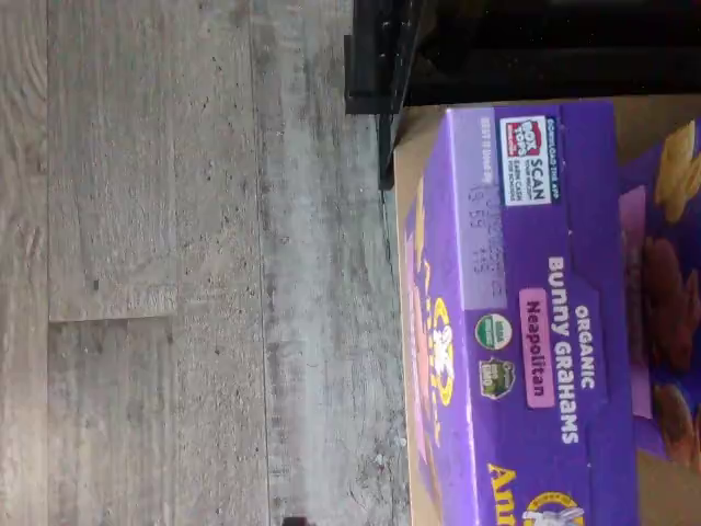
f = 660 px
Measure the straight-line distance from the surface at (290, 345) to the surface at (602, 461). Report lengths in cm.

29.3 cm

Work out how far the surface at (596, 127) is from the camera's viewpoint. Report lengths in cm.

18.4 cm

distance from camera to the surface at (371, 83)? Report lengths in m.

0.426 m

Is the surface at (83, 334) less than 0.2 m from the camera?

No

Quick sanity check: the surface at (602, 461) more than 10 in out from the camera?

No

